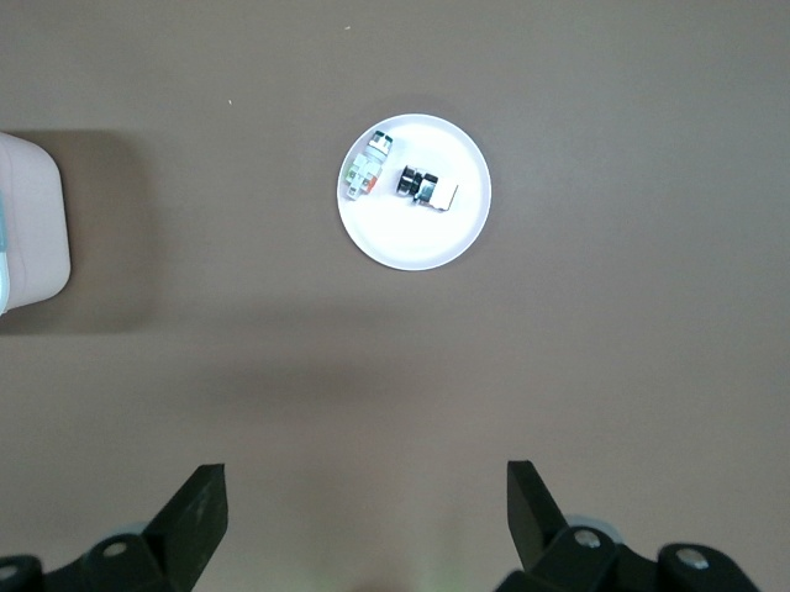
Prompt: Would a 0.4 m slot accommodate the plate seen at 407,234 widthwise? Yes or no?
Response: Yes.

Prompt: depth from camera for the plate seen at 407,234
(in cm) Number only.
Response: 59.5

